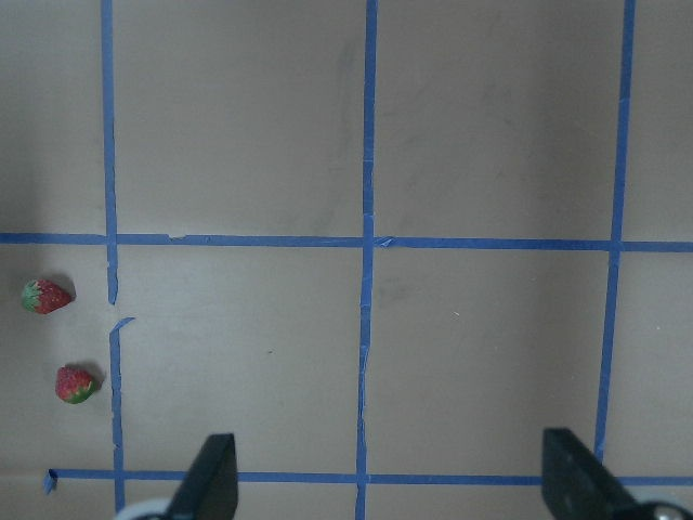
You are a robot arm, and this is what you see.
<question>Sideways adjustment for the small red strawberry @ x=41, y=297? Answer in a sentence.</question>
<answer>Seen from the wrist camera, the small red strawberry @ x=41, y=297 is offset from the fingertips by 0.295 m left.</answer>
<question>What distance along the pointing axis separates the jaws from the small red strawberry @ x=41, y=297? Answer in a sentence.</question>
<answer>To be level with the small red strawberry @ x=41, y=297, the gripper must still advance 0.295 m.</answer>
